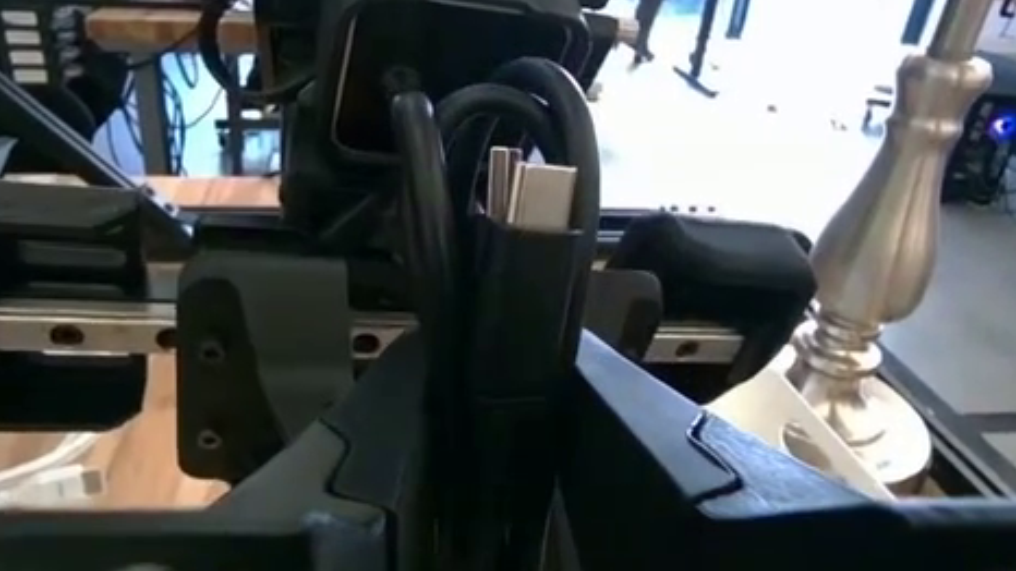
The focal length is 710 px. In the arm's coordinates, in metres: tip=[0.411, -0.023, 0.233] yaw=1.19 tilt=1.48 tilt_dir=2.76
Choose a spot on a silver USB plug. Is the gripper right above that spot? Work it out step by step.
Silver USB plug: at (528, 195)
Spot straight below the gripper: (506, 365)
Offset right in the picture ≈ 0.000 m
Offset up in the picture ≈ -0.013 m, ignoring height (the point only appears above the landing spot because of the viewpoint)
Picture right, in the arm's axes = (cos(yaw), sin(yaw)) = (cos(1.19), sin(1.19)) = (0.372, 0.928)
Picture up, in the arm's axes = (-sin(yaw), cos(yaw)) = (-0.928, 0.372)
Move = offset right × picture right + offset up × picture up = 0.000 × (0.372, 0.928) + (-0.013) × (-0.928, 0.372) = (0.012, -0.005) m
Target = tip + move = (0.411, -0.023) + (0.012, -0.005) = (0.423, -0.028) m
Distance to move = √(0.012² + (-0.005)²) = 0.013 m
Lined up (within 0.02 m)? 0.013 < 0.02, so yes
